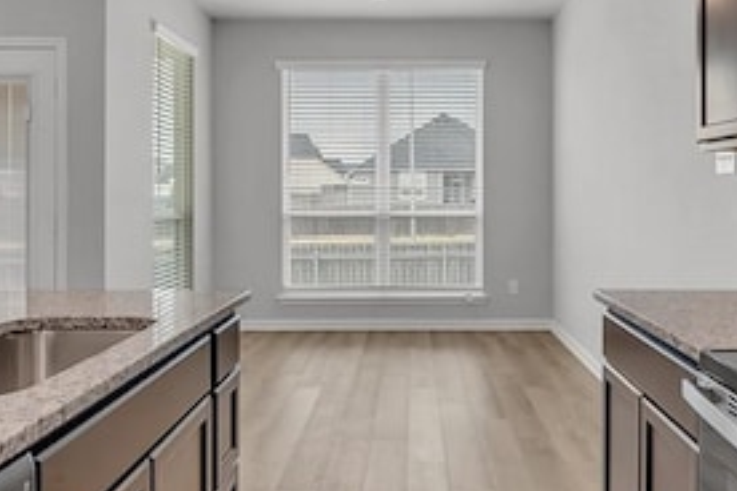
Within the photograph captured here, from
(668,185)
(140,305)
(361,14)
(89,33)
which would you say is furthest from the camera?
(361,14)

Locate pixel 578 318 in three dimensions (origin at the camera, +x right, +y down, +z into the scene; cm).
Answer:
(155, 53, 596)

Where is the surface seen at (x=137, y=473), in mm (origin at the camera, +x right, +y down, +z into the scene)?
(-459, 453, 1697)

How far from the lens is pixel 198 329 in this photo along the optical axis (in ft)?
7.06

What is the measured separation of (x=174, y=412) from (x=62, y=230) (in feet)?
9.98

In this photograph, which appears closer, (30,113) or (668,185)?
(668,185)

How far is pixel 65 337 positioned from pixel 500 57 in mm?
5428

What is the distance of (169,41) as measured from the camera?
19.0 ft

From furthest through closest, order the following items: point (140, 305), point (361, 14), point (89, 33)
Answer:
1. point (361, 14)
2. point (89, 33)
3. point (140, 305)

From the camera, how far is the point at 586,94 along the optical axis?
5578mm

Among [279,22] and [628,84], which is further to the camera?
[279,22]

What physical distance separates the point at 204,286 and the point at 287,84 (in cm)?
187

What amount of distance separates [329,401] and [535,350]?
202 cm

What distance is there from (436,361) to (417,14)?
290cm

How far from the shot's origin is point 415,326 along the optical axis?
7117mm

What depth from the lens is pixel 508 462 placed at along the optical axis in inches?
147

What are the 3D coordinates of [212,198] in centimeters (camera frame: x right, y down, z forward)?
(-133, -42, 709)

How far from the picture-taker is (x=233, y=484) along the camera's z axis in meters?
2.65

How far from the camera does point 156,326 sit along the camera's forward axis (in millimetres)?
2081

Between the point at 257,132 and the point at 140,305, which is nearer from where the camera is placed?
the point at 140,305

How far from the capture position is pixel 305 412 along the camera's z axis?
463 centimetres

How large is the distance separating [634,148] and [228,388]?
2.86 meters

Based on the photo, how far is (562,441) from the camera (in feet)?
13.2
